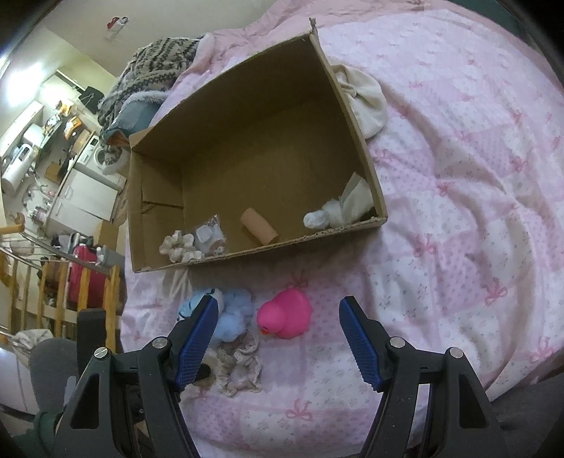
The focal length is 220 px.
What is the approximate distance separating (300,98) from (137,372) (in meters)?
0.293

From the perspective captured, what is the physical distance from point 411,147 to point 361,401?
273 millimetres

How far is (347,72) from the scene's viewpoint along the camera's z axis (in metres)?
0.216

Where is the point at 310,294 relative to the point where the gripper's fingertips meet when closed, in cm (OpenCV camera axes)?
(2.8, 1.2, 7.4)

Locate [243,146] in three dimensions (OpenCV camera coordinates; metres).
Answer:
(-0.051, -0.135, 0.275)

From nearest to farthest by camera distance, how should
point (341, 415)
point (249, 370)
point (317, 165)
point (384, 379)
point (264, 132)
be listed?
point (384, 379), point (341, 415), point (249, 370), point (317, 165), point (264, 132)

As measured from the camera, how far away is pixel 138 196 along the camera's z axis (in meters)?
0.252

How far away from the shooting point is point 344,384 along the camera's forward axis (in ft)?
0.478

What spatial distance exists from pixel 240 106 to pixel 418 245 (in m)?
0.248

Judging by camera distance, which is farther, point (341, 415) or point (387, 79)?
point (387, 79)

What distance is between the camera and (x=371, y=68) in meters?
0.268

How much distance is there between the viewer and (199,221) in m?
0.309

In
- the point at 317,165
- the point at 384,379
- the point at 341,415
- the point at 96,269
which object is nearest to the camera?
the point at 384,379

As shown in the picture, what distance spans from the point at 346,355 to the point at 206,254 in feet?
0.734

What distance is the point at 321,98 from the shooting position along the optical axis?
0.221 meters

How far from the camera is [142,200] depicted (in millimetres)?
257

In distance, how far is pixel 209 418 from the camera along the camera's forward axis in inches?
6.95

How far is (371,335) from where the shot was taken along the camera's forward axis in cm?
7.9

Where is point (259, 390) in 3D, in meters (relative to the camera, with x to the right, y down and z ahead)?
(-0.021, 0.146, 0.180)

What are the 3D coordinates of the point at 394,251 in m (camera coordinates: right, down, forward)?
(0.103, 0.006, 0.176)

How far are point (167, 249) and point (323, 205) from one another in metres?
0.208

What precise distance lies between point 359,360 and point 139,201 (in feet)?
1.010

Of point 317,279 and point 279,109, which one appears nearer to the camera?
point 317,279

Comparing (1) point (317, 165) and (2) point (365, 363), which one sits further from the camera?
(1) point (317, 165)

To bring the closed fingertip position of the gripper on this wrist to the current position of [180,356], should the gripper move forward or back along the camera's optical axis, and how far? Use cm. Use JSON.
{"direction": "back", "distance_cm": 6.0}

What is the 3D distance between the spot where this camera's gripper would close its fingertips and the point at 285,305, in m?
0.059

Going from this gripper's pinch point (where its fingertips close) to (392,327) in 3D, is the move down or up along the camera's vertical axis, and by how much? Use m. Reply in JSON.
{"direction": "down", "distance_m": 0.031}
